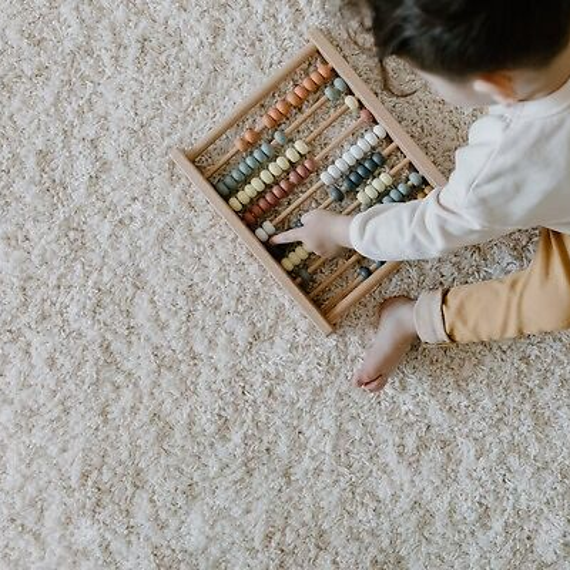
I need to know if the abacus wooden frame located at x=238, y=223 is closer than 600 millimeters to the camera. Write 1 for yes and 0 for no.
0

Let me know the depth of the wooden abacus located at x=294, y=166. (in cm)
159.3 centimeters

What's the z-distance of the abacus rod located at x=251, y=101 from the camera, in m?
1.565 meters

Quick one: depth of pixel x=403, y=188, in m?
1.559 meters

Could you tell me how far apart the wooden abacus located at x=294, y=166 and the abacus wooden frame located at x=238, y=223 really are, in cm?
10.8 centimeters

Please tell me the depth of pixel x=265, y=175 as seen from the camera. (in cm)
157.2 centimeters

